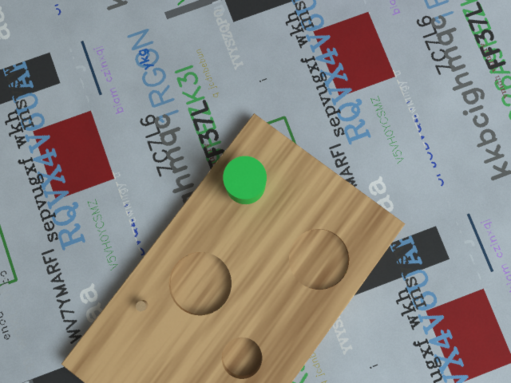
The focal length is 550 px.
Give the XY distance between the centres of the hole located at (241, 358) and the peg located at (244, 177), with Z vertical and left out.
101 millimetres.
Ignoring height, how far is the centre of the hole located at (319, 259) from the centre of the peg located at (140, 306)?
106 millimetres.
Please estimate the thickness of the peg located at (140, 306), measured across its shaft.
6 millimetres.
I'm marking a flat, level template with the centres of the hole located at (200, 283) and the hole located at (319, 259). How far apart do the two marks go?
71 millimetres.
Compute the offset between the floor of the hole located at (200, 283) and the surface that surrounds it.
7 millimetres.
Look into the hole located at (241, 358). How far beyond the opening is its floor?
9 millimetres.
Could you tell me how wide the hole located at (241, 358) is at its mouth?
23 millimetres.
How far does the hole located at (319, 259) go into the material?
4 millimetres.
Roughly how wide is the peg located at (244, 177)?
24 millimetres.
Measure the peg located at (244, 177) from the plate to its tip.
29 millimetres.
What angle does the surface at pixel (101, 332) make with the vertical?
90 deg.
